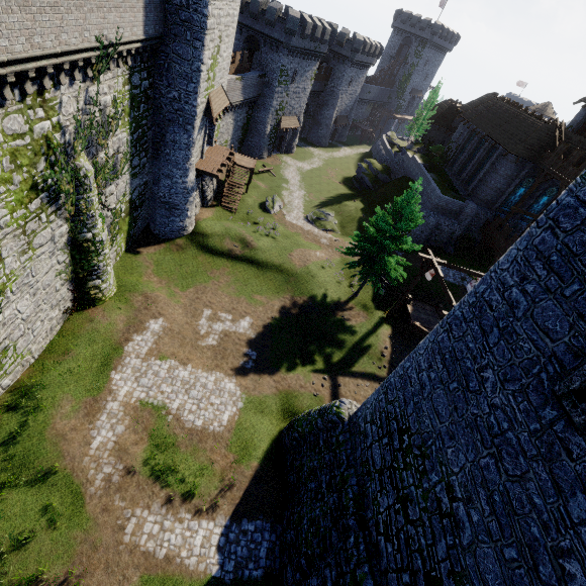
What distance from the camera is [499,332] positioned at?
7.83 m

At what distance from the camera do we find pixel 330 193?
4719 centimetres

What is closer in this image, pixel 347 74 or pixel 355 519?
pixel 355 519

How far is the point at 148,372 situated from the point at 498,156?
39894 millimetres

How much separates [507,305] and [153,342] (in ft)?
59.5

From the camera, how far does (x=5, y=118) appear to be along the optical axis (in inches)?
414

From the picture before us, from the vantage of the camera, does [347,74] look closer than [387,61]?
Yes

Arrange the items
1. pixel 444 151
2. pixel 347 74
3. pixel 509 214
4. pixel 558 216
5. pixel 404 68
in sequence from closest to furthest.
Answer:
pixel 558 216, pixel 509 214, pixel 444 151, pixel 347 74, pixel 404 68

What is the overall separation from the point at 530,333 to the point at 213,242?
25.3 m

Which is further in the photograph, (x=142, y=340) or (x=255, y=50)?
(x=255, y=50)

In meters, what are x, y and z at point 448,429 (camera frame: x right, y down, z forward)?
(3.97, 3.53, 8.52)

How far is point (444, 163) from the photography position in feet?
153

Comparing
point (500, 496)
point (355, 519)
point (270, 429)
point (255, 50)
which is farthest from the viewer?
point (255, 50)

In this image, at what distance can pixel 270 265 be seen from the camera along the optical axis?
29.5m

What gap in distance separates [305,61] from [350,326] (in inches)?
1535

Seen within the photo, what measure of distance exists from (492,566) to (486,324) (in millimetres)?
4945

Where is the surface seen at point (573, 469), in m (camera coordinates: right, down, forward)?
(4.66, 2.94, 5.61)

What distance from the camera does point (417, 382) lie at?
1027 cm

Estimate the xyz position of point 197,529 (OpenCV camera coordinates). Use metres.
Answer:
(-4.02, 9.91, 13.44)

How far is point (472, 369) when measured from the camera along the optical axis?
831cm

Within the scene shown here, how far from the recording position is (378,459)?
11.2 meters

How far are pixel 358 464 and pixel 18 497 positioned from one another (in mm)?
13263

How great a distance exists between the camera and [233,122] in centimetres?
4069
